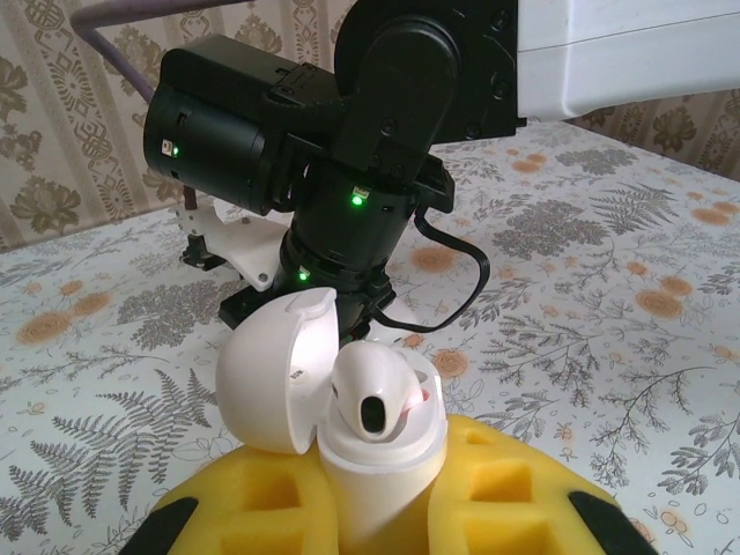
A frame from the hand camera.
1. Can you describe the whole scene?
A black and white robot arm with small green lights reaches over a surface covered in a print of ferns, leaves and orange flowers. In the foreground, yellow gripper fingers hold a white case with its lid open and an earbud inside. Behind everything is a wall with beige and brown patterned wallpaper.
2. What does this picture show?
A yellow gripper holds an open white earbud case with an earbud in it, in front of a black and white robot arm on a floral-patterned surface.
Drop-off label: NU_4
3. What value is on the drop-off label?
The drop-off label says NU_4.
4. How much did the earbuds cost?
The photo doesn't show what they cost.
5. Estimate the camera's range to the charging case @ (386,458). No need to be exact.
around 6 centimetres
